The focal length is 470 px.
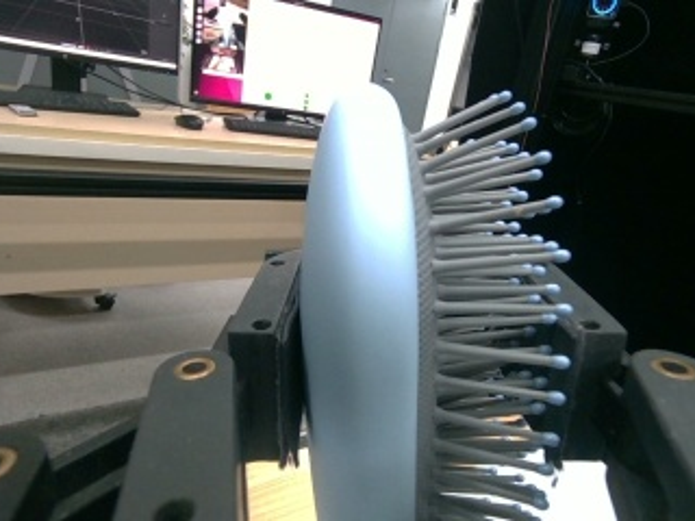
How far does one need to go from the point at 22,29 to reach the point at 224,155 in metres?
0.670

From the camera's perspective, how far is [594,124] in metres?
1.237

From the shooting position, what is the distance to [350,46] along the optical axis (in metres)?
1.598

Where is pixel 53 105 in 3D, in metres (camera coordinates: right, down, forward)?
(-0.754, -0.398, 1.215)

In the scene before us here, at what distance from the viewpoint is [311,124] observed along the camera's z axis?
1636 mm

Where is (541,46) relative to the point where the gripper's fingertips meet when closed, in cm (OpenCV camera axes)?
(47.7, -54.6, 105.5)

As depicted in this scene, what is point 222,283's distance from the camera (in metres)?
2.073

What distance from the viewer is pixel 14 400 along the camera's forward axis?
1.272 meters

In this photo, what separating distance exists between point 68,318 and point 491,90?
155.7 cm

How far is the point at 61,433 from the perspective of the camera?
1.205m

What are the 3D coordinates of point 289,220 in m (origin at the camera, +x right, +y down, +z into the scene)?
(-0.173, -0.122, 1.432)

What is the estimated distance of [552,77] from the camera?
1215 mm

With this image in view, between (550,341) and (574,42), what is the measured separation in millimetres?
1378

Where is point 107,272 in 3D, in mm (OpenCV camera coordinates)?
(-640, 32, 1267)

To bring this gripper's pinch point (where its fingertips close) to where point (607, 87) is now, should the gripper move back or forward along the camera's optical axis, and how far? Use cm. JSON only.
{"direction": "forward", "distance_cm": 103.8}

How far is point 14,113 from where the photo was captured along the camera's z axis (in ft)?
3.587

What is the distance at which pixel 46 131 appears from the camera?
1.041 metres

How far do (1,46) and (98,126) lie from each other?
1.428ft

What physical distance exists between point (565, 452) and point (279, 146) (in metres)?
1.321

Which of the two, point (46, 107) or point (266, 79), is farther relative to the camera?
point (266, 79)

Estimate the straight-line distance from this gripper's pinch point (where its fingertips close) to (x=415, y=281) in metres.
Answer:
0.045

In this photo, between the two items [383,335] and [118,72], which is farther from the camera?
[118,72]

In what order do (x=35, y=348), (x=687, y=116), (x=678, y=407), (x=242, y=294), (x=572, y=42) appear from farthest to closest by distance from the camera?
(x=242, y=294) > (x=35, y=348) > (x=572, y=42) > (x=687, y=116) > (x=678, y=407)

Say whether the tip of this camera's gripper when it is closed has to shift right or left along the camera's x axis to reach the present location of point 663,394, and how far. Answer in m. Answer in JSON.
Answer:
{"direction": "right", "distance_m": 0.031}

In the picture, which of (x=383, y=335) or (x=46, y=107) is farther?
(x=46, y=107)

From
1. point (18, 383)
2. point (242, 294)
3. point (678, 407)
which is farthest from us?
point (242, 294)

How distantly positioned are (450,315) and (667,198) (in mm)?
1282
